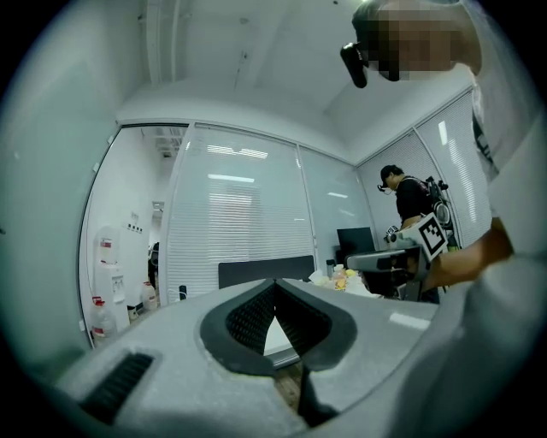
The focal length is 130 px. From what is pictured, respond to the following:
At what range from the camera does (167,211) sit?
0.798 metres

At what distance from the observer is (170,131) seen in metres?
1.621

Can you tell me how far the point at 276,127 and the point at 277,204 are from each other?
110.4 centimetres

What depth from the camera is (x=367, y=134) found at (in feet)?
5.513

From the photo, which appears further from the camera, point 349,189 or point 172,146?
point 172,146

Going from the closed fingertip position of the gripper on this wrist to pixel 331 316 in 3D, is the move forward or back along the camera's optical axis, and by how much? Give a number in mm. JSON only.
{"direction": "back", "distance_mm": 61}

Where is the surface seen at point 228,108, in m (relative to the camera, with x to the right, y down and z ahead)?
(-0.558, -1.362, 1.291)

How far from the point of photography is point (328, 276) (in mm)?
977

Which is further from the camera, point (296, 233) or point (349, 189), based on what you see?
point (349, 189)

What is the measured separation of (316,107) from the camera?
2.199m

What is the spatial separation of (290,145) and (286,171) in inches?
18.11

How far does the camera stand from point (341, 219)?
58.50 inches

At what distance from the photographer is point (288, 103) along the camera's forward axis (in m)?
1.835

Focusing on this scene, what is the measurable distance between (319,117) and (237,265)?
9.420 feet

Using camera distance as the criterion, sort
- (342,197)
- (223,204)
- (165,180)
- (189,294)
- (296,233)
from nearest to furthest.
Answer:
(189,294) → (223,204) → (296,233) → (342,197) → (165,180)

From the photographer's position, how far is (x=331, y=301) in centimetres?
6.1

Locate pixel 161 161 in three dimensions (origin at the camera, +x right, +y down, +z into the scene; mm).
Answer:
(-2708, -1339, 2397)

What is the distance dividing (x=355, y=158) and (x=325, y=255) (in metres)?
1.879

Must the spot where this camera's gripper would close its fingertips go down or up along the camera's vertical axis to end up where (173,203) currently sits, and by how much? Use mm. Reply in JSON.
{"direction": "up", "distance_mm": 156}

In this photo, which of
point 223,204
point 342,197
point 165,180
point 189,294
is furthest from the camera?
point 165,180

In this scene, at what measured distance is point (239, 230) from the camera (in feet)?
3.286

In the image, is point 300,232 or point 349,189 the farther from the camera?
point 349,189

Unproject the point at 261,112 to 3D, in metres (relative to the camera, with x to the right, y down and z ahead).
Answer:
(-0.164, -1.435, 1.491)

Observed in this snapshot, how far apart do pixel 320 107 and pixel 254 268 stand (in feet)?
10.661

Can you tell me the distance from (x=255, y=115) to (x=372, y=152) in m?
1.856

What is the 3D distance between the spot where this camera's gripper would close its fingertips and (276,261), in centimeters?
92.8

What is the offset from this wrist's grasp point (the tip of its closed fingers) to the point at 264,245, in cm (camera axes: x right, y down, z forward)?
(-7.8, 18.9, 93.2)
